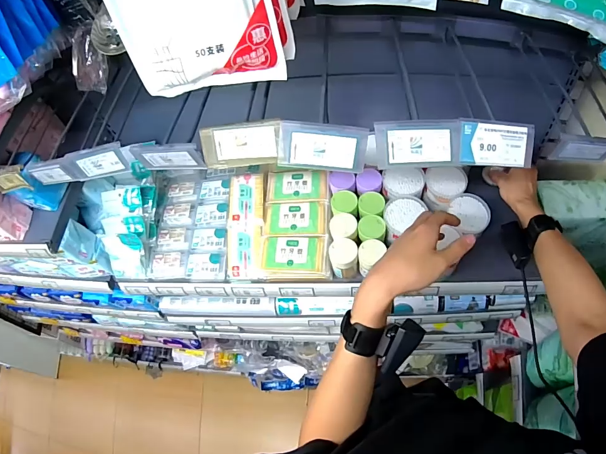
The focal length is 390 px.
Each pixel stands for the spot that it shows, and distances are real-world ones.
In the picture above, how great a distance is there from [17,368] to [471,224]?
268.6 cm

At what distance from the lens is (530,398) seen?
2.391 ft

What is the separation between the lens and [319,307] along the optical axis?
84.9cm

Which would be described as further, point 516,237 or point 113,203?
point 113,203

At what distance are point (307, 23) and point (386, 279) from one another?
352mm

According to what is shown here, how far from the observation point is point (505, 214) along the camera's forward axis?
575 millimetres

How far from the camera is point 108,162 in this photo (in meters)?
0.403

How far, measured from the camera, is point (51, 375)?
1.764 meters

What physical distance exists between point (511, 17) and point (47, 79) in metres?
0.740

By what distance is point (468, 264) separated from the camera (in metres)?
0.627

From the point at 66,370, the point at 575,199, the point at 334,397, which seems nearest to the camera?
the point at 334,397

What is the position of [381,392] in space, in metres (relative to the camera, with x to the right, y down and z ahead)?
(0.124, 0.261, 0.567)

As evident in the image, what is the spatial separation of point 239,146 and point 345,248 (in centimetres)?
31.0

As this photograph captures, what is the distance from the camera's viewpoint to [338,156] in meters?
0.359

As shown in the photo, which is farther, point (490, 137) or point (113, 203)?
point (113, 203)

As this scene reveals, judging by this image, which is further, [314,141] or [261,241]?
[261,241]

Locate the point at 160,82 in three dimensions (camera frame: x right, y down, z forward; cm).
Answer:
(-13.6, -13.9, 33.5)

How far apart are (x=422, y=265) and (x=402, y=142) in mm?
149

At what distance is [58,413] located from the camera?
5.655 feet

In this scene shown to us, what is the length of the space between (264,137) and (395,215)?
35.0cm

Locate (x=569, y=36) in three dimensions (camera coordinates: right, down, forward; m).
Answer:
(0.378, -0.292, 0.416)

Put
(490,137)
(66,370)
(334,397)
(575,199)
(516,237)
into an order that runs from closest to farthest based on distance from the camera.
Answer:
1. (490,137)
2. (334,397)
3. (516,237)
4. (575,199)
5. (66,370)

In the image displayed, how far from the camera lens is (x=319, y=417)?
0.427 m
